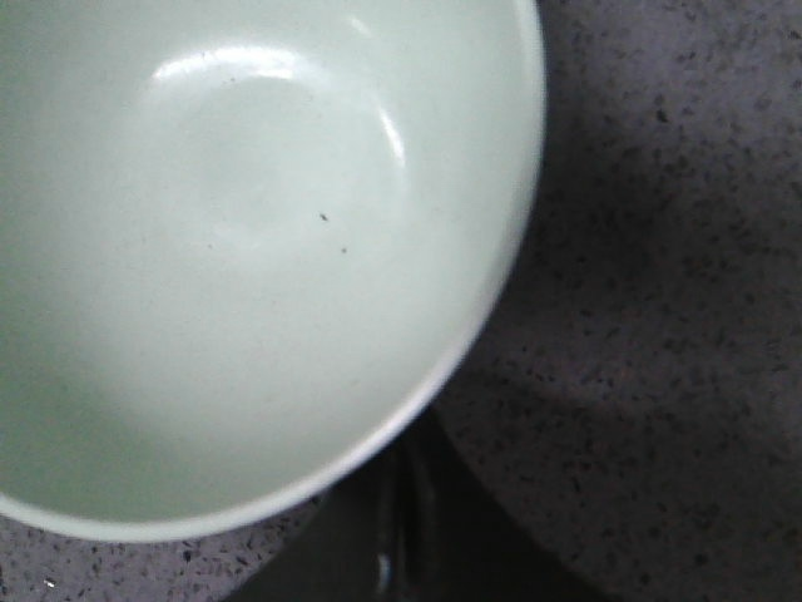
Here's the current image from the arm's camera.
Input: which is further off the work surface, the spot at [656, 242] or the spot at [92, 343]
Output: The spot at [92, 343].
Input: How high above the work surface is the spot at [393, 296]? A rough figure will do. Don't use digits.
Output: Two centimetres.
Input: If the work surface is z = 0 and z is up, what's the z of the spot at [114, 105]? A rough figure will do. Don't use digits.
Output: Two centimetres.
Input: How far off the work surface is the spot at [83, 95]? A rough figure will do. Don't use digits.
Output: Two centimetres.
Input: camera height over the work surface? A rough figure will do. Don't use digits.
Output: Fifteen centimetres.
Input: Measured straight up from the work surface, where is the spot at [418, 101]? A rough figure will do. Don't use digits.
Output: Two centimetres.
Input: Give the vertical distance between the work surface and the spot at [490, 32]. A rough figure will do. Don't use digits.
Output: Five centimetres.
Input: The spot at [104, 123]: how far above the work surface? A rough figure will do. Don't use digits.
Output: Two centimetres.
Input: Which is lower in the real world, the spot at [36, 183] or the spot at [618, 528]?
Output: The spot at [618, 528].
